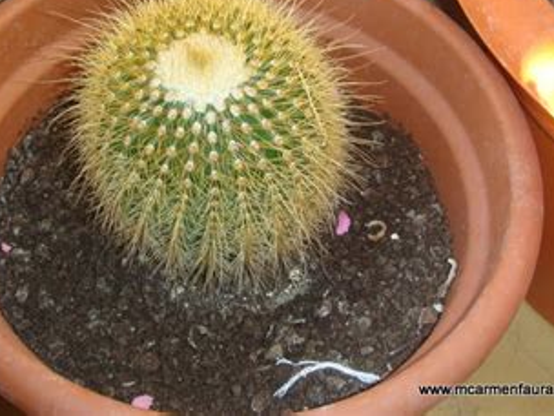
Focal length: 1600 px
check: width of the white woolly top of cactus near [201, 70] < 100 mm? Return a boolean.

True

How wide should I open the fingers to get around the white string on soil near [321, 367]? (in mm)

Around 4 mm.

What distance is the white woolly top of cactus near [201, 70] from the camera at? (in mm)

Around 794 mm.

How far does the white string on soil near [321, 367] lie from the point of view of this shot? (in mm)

Around 857 mm.

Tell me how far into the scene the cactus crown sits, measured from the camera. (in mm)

Around 794 mm.

